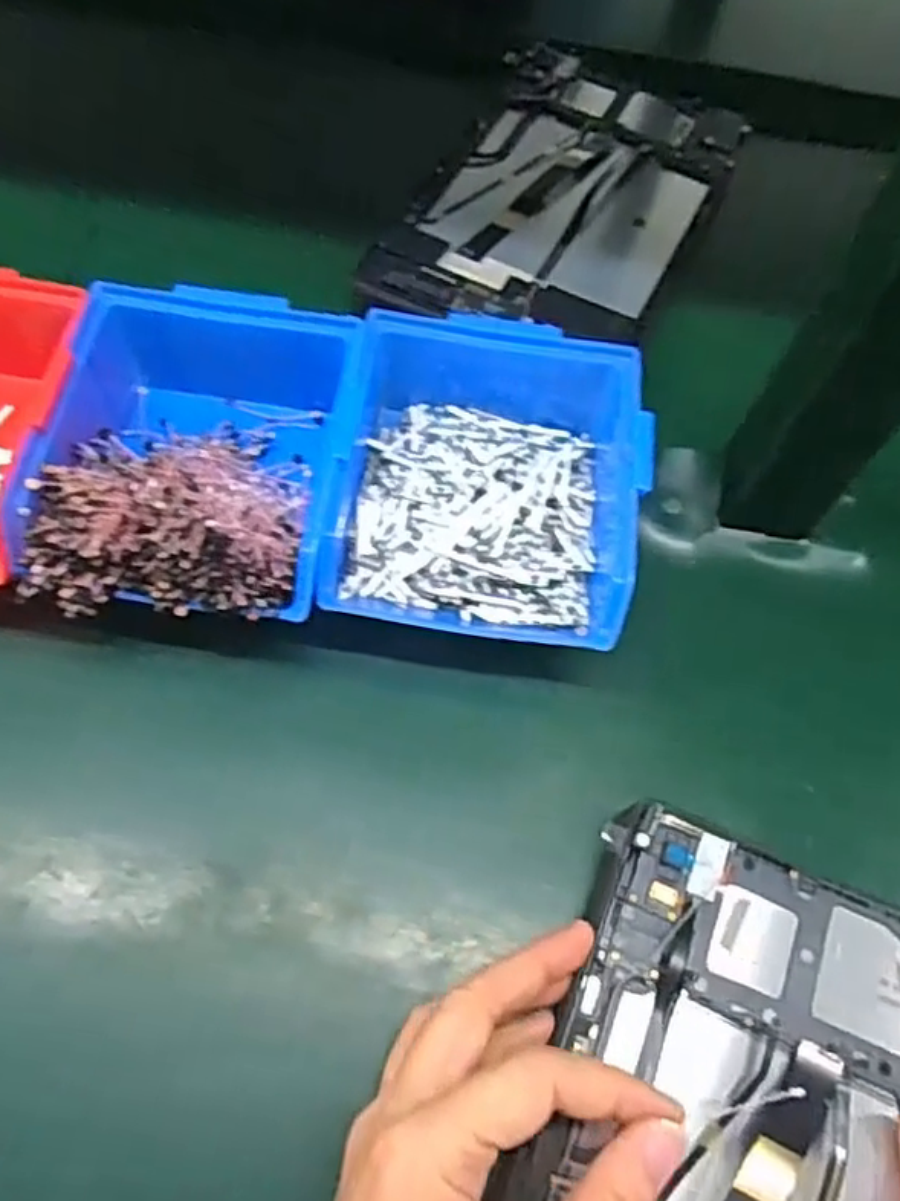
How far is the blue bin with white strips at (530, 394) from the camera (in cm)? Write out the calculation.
Endpoints: (341, 427), (653, 477)
Physical size ≈ 13.8 cm
Size in pixels = √((653 - 341)² + (477 - 427)²) = 316 px
Focal length ≈ 890 px
Distance from the camera = focal length · physical size / size in pixels = 890 · 13.8 / 316 = 38.9 cm
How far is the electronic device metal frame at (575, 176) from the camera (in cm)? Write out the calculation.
Endpoints: (356, 299), (747, 124)
Physical size ≈ 24.4 cm
Size in pixels = √((747 - 356)² + (299 - 124)²) = 428 px
Distance from the camera = focal length · physical size / size in pixels = 890 · 24.4 / 428 = 50.7 cm
